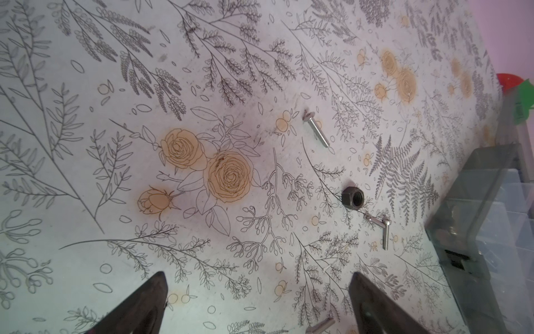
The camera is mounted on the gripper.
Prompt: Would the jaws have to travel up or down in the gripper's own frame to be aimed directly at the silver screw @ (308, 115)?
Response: Up

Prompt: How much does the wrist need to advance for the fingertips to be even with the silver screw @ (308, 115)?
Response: 12.2 cm

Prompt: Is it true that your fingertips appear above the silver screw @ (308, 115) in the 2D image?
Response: No

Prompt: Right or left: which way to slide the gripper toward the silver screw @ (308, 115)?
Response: Right

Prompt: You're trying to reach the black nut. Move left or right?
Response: Right

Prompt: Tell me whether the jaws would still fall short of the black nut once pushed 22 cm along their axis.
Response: No

